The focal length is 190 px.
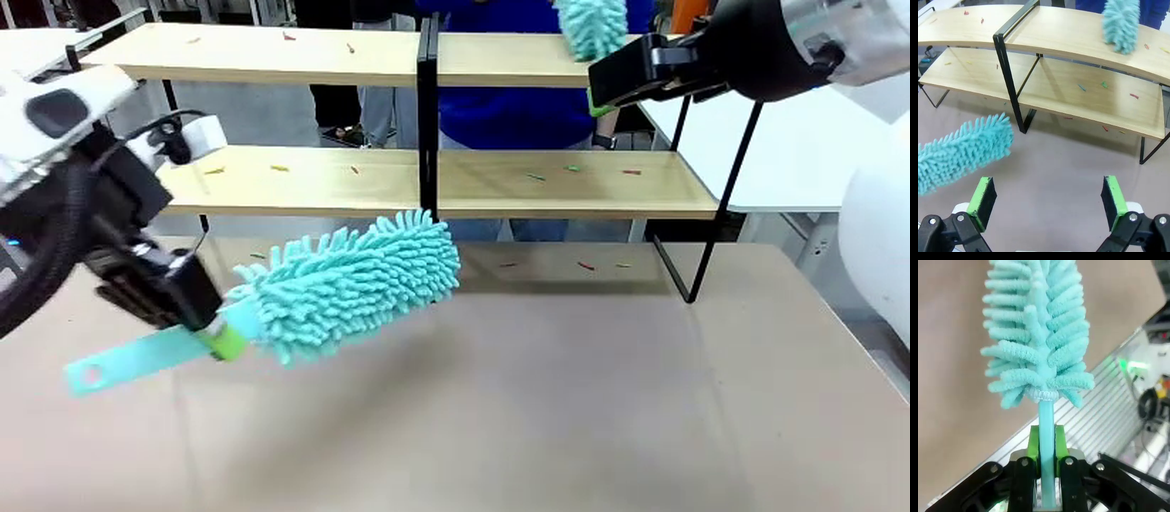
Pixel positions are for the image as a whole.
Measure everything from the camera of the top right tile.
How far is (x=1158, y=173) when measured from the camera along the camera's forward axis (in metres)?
0.52

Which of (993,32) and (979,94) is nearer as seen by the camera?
(993,32)

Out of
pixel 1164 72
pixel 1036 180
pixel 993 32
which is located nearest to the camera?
pixel 1164 72

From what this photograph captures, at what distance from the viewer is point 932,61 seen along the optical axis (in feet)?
5.39

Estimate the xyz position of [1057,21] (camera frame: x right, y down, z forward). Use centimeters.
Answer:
(2.9, -22.6, 37.0)

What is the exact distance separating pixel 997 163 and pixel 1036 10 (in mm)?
452

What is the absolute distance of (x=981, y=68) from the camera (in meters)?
0.58

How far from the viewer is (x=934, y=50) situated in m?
1.67

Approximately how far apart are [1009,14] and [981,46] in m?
0.13

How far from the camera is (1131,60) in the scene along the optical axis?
298 millimetres

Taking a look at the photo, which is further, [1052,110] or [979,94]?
[979,94]

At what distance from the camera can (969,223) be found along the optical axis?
81 mm

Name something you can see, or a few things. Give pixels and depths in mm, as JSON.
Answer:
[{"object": "shelves", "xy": [1056, 39], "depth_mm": 332}]

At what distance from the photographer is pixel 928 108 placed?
71.1 cm

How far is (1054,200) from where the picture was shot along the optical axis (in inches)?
19.98

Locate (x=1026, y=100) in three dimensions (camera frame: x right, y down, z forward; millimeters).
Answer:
(-44, -65, 489)

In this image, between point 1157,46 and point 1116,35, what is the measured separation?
11.4 cm

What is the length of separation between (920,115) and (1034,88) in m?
0.54
